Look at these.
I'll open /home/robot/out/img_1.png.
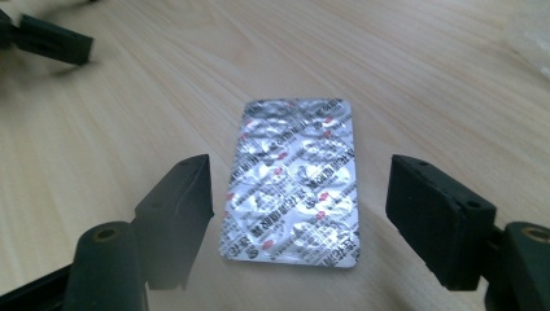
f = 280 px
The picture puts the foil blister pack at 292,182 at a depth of 13.6 cm.
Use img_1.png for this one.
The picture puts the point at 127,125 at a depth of 17.8 cm.
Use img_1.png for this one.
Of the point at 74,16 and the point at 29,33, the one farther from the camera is the point at 74,16.
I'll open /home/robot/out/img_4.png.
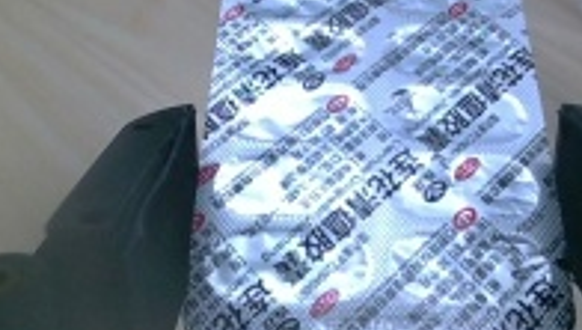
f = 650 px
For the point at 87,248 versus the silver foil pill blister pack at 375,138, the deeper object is the silver foil pill blister pack at 375,138.
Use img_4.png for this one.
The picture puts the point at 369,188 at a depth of 9.4 cm.
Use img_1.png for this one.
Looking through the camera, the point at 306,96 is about 16.9 cm away.
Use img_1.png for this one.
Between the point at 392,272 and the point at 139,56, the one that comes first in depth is the point at 392,272.
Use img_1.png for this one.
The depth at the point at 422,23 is 18.9 cm.
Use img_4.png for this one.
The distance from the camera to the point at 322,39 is 11.0 cm.
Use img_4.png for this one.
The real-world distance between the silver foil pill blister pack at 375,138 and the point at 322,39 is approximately 2.3 cm.
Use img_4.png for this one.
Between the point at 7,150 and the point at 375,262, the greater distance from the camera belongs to the point at 7,150.
